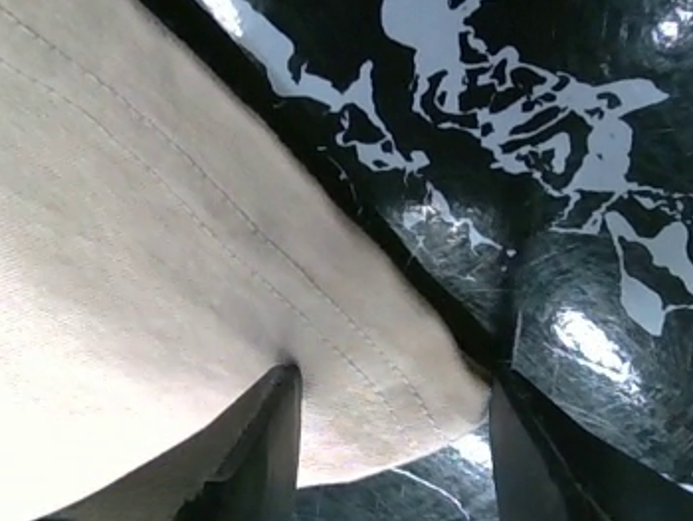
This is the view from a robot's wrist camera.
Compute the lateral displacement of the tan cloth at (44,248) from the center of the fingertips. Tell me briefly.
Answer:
About 5.7 centimeters left, I think.
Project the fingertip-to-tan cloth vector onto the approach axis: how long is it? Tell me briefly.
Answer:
0.6 centimeters.
